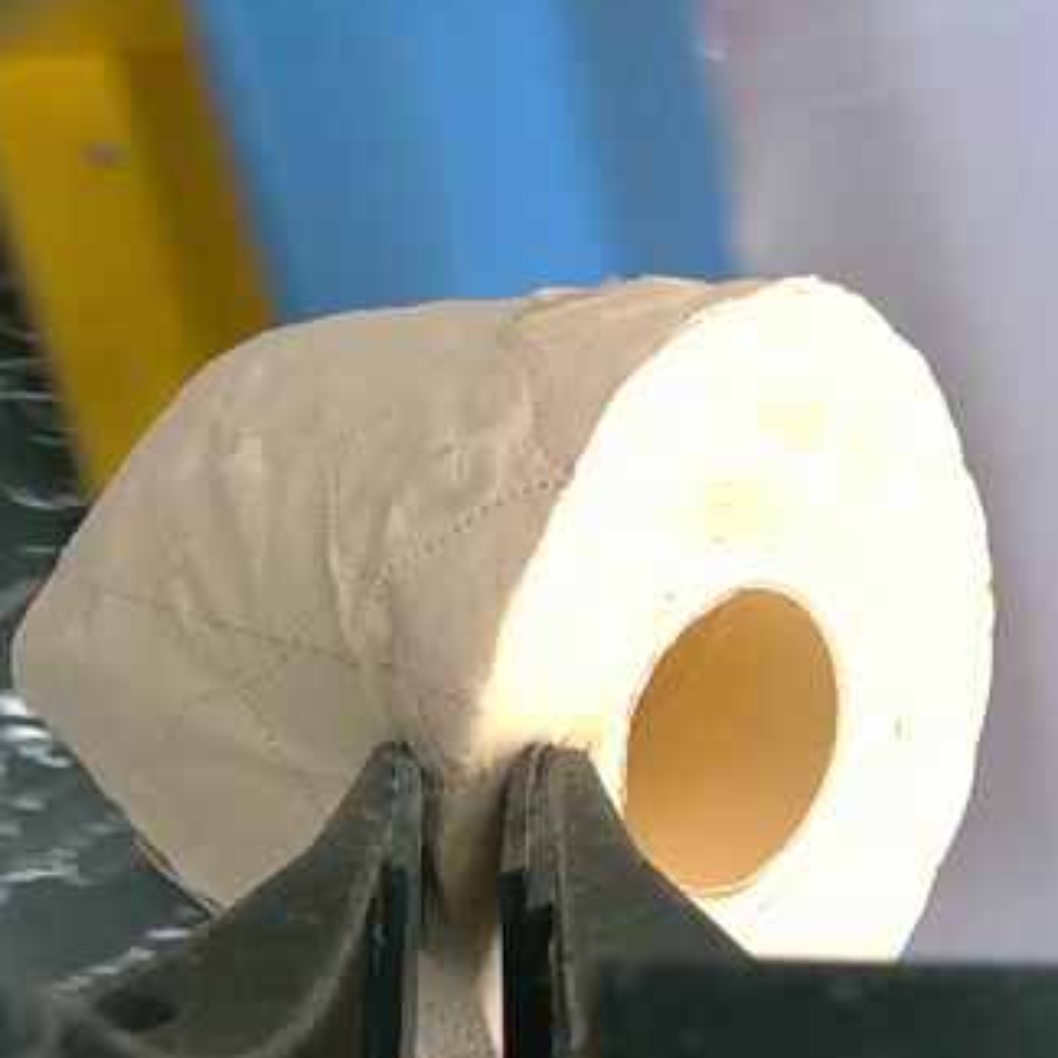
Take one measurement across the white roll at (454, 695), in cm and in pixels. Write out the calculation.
Physical size ≈ 12.4 cm
Opposite edges: (136, 825), (971, 486)
Apparent size = √((971 - 136)² + (825 - 486)²) = 901 px
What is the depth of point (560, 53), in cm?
39.8
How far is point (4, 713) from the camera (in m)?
0.43
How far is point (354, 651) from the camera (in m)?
0.14
